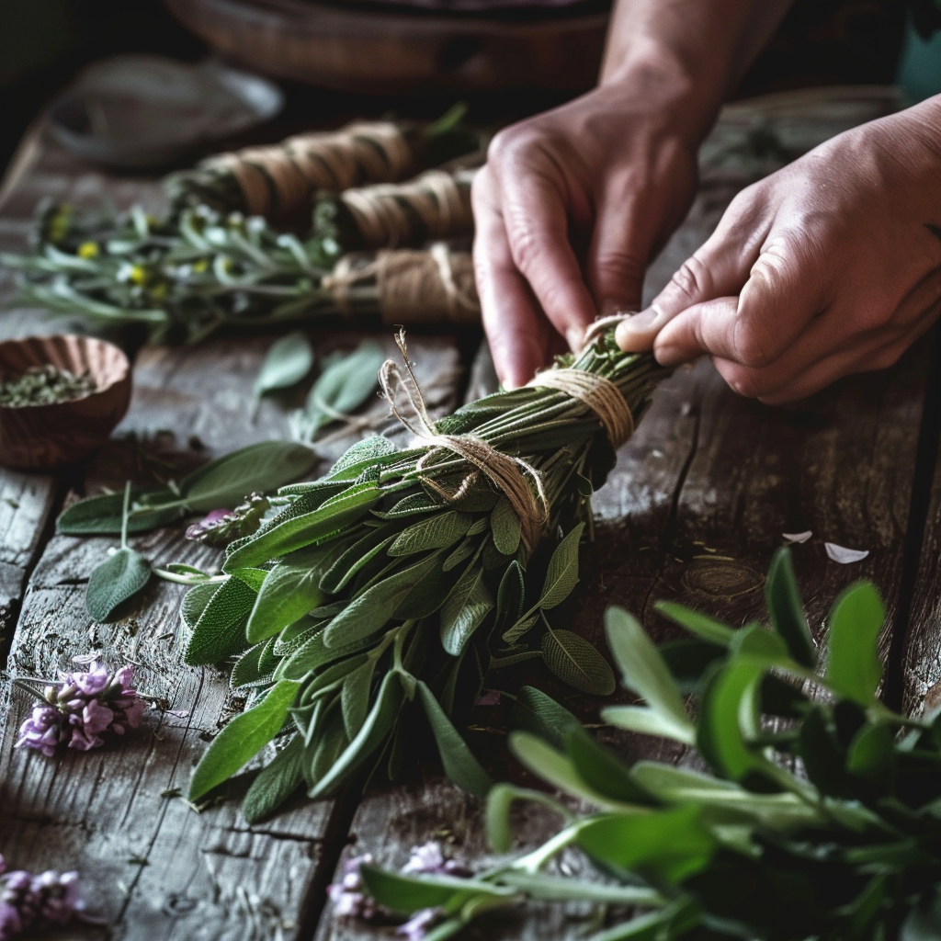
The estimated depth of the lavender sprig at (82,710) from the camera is 61 centimetres.
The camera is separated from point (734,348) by 66 centimetres.
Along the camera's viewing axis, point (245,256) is 90 centimetres out.
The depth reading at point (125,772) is 60 centimetres.
